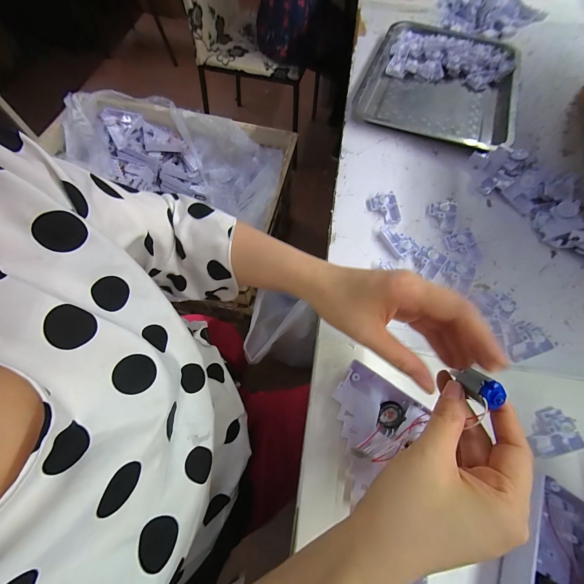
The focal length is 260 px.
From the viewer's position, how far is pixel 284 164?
0.85 metres

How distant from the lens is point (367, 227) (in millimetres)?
367

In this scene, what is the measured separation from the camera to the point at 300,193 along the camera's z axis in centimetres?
123.7

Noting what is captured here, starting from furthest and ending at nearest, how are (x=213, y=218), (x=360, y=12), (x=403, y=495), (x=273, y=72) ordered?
(x=273, y=72) → (x=360, y=12) → (x=213, y=218) → (x=403, y=495)

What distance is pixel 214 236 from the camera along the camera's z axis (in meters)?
0.29

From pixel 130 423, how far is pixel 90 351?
62 millimetres

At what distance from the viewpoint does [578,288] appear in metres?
0.33

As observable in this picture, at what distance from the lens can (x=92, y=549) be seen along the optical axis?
16.1cm

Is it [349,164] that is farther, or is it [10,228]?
[349,164]

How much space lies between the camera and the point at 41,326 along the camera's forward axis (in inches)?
6.73

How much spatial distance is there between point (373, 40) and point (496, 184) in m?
0.45

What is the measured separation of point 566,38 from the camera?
1.956 ft

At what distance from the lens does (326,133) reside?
152.8cm

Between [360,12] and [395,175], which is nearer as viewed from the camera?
[395,175]

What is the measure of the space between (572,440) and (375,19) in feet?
2.74

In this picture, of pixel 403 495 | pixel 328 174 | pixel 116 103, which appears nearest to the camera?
pixel 403 495

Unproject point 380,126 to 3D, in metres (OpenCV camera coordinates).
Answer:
(0.145, -0.272, 0.435)

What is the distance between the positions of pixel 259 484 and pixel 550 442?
0.35 metres

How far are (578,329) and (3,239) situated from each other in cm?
54.9

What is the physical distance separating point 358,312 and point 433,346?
0.08 meters

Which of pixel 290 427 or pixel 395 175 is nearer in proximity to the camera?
pixel 395 175

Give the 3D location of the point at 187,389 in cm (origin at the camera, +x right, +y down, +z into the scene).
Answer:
(-11.1, 10.4, 28.2)

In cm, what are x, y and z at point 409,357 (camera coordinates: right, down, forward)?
(8.4, 4.7, 19.0)
